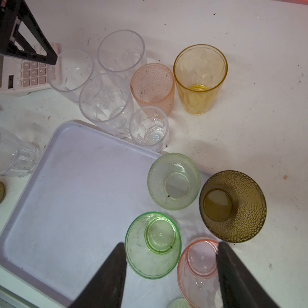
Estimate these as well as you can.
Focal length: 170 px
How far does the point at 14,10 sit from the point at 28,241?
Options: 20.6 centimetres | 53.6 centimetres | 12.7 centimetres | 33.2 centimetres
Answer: 33.2 centimetres
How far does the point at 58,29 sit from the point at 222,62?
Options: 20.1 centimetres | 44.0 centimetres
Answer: 44.0 centimetres
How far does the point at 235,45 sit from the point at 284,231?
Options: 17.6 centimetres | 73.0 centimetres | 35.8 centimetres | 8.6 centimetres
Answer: 35.8 centimetres
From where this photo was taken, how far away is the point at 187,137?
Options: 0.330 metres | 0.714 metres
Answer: 0.330 metres
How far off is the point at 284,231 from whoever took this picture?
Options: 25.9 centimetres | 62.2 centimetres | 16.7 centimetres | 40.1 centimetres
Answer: 25.9 centimetres
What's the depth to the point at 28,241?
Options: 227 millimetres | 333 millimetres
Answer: 333 millimetres
